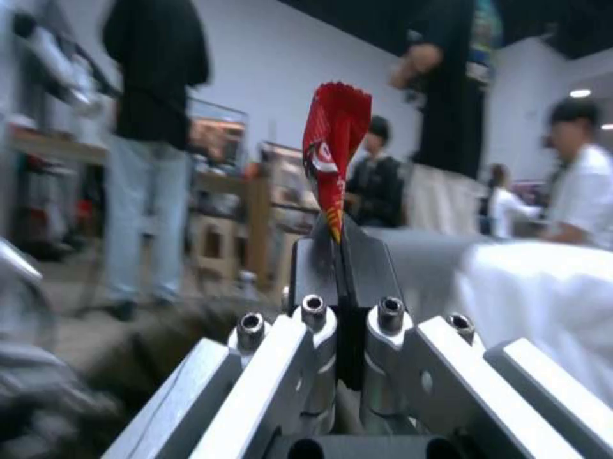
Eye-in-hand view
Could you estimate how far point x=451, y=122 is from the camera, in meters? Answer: That's 1.160 m.
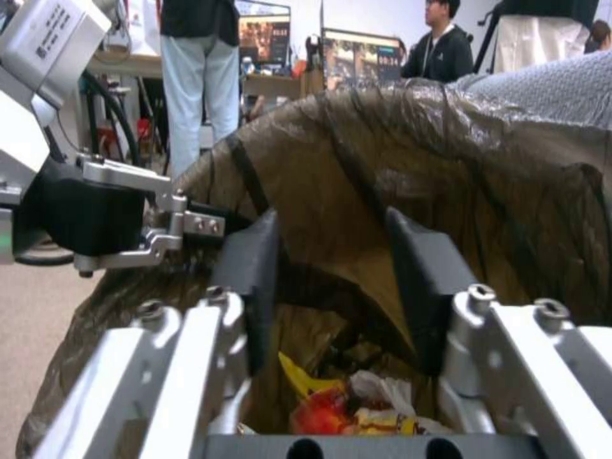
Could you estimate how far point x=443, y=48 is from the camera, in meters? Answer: That's 2.016 m.
